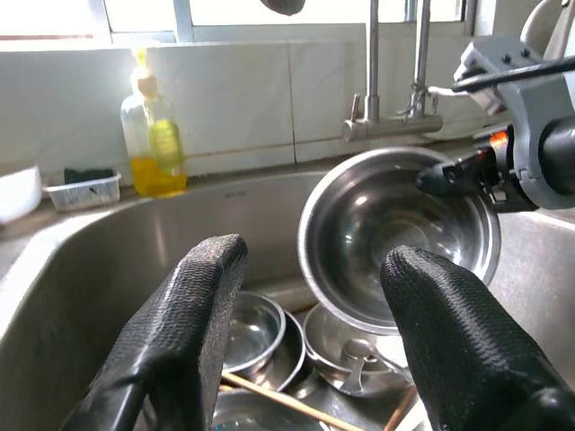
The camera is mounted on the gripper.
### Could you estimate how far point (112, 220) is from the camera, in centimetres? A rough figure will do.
Approximately 44 cm.

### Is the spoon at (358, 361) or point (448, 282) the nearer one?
Point (448, 282) sits closer.

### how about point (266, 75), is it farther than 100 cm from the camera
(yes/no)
No.

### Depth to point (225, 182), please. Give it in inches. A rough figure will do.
21 in or so.

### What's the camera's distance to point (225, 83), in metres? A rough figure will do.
Close to 0.55 m.

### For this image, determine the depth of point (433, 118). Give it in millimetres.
Roughly 568 mm from the viewpoint.

